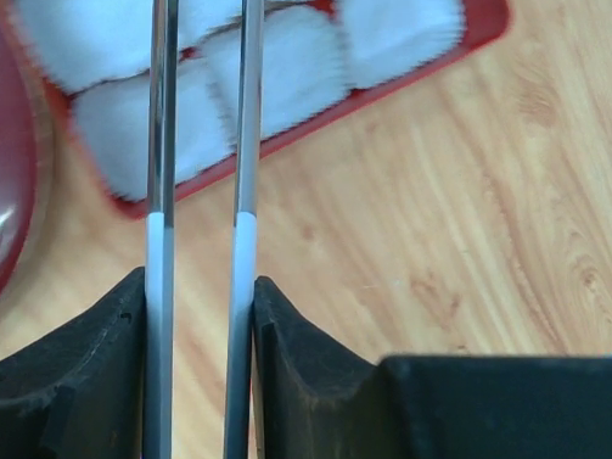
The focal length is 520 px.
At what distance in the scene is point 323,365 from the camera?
8.4cm

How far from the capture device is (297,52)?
32.7 cm

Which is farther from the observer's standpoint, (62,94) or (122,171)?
(122,171)

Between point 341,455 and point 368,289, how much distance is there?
352 mm

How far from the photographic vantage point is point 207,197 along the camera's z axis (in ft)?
1.105

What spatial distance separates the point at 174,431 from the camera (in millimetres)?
376

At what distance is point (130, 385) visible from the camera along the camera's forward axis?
4.32 inches

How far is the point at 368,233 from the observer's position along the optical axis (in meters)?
0.387

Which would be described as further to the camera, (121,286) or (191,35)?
(191,35)

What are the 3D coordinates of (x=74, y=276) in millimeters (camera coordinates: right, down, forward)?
(-149, 31, 319)

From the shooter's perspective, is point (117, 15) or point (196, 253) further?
point (196, 253)

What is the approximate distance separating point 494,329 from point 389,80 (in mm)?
234

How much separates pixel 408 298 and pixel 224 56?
22.7 centimetres

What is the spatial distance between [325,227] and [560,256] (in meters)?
0.207

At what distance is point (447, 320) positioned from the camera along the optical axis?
0.434 metres

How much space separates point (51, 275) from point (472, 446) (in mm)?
329

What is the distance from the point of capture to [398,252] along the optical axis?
1.313 ft

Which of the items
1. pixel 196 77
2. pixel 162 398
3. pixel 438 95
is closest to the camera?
pixel 162 398

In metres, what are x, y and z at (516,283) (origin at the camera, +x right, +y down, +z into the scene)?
(0.164, 0.042, 0.447)

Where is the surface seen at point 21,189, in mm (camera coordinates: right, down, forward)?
(-170, -24, 289)

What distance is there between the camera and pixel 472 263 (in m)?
0.426

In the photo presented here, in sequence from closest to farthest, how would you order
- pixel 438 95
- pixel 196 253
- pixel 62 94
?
1. pixel 62 94
2. pixel 196 253
3. pixel 438 95

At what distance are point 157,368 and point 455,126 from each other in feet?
1.052
